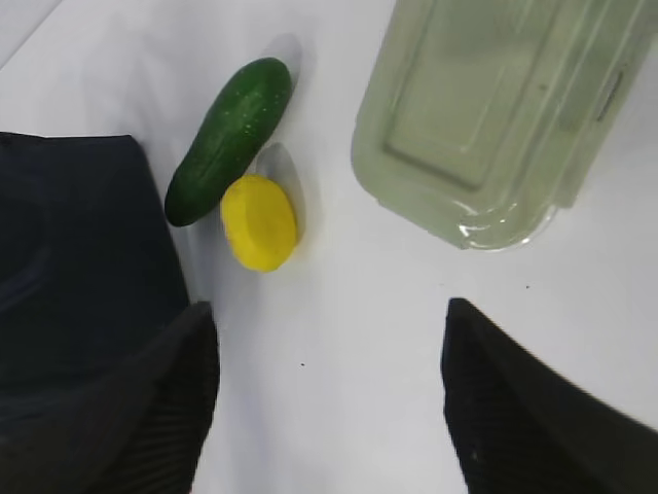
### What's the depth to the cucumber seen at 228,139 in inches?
13.5 inches

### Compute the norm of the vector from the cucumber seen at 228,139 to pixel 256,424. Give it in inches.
8.6 inches

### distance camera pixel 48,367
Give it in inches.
13.6 inches

